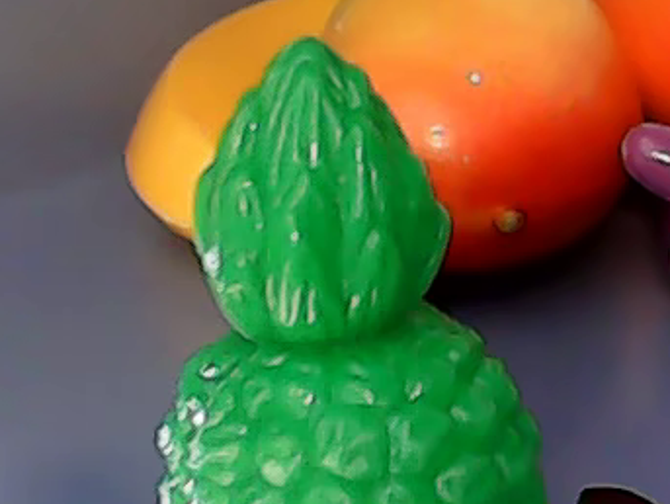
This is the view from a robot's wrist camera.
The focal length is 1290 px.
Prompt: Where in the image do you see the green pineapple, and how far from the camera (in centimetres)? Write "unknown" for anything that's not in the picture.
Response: (350, 495), 12.4 cm

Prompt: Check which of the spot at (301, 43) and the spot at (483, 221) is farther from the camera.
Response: the spot at (483, 221)

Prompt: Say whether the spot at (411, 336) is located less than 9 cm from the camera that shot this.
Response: no

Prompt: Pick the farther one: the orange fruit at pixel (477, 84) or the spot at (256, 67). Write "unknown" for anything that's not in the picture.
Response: the spot at (256, 67)

